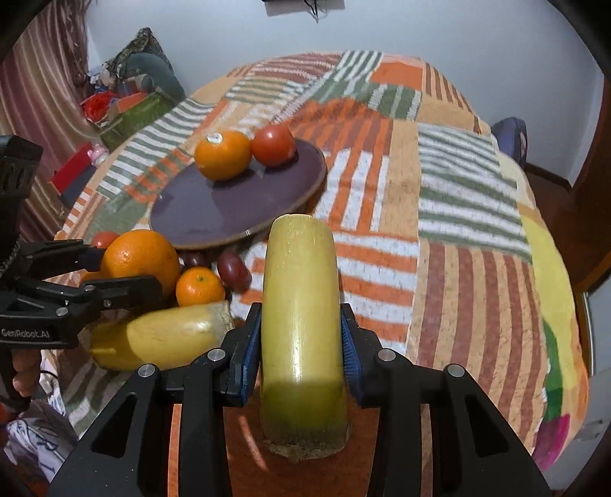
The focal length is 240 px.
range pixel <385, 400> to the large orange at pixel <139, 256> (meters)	0.150
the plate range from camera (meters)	0.221
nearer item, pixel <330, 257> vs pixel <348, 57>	pixel <330, 257>
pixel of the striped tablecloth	<439, 229>
